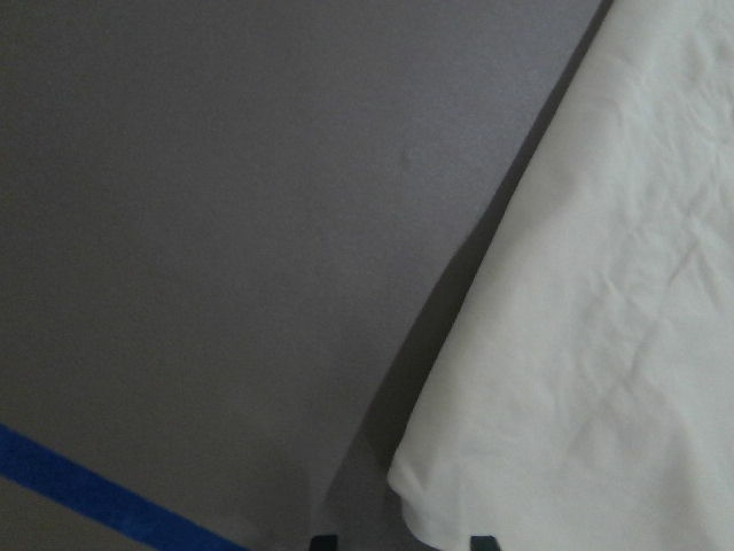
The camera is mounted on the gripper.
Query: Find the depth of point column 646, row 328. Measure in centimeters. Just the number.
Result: 20.0
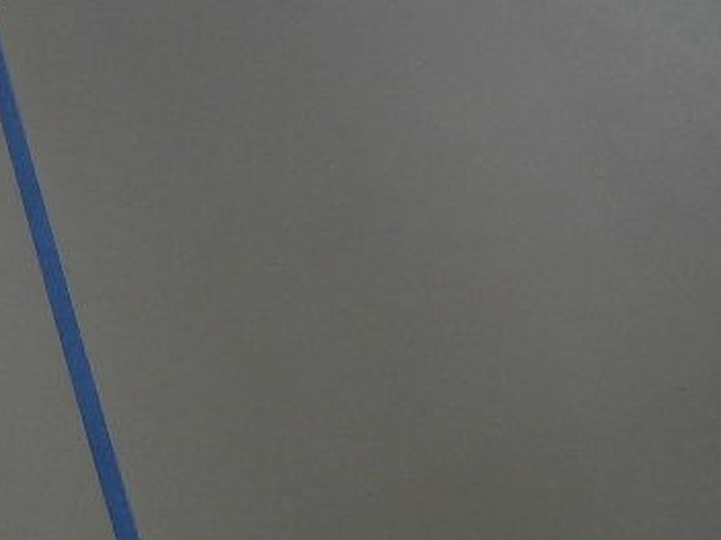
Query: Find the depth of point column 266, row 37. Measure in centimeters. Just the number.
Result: 50.7
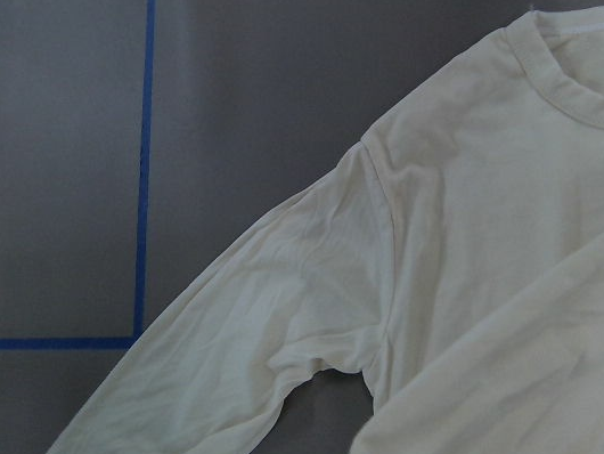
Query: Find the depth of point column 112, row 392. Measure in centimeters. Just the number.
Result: 43.1
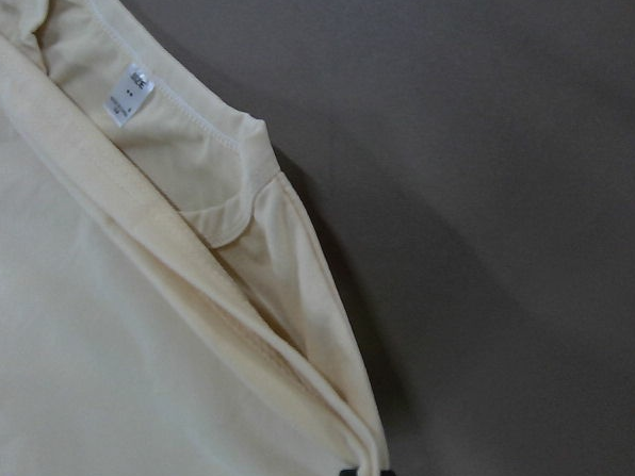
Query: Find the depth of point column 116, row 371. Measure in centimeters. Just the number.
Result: 23.1
